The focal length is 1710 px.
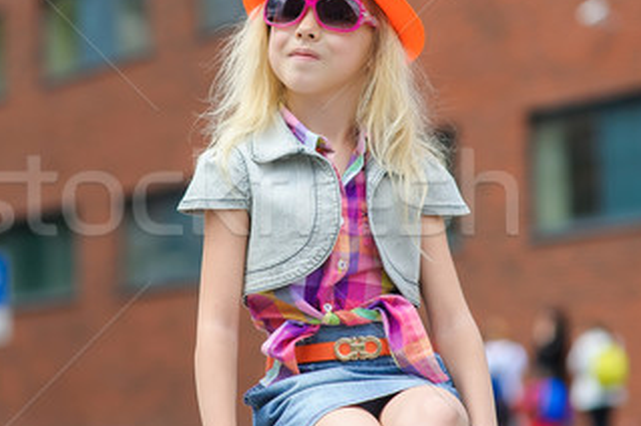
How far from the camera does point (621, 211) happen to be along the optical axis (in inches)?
774

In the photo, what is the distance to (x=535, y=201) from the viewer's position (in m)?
20.5

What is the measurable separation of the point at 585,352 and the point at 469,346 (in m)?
14.5

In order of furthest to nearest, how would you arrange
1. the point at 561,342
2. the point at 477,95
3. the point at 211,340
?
the point at 477,95
the point at 561,342
the point at 211,340

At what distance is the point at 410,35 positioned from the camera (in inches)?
136

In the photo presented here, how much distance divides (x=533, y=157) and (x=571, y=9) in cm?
188

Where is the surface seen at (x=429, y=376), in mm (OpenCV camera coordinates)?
(208, 314, 3288)

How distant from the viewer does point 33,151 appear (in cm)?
2820

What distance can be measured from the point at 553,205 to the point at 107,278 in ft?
28.8

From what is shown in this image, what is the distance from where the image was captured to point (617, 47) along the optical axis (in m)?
19.4

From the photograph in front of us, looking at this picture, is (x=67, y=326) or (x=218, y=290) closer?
(x=218, y=290)

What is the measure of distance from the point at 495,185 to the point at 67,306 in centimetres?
958

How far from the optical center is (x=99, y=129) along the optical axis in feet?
87.6

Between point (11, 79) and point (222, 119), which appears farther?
point (11, 79)

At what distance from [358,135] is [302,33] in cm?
24

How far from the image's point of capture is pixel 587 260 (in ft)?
64.7

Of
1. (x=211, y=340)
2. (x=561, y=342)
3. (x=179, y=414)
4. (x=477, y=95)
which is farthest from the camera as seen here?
(x=179, y=414)

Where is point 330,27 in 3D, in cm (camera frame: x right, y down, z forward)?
(2, -36, 335)

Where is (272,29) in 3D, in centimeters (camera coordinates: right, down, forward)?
(-10, -37, 340)

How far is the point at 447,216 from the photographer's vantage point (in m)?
3.40

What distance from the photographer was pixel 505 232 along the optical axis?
67.4 ft

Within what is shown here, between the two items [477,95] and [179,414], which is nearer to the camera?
[477,95]

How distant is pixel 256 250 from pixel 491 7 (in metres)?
17.7
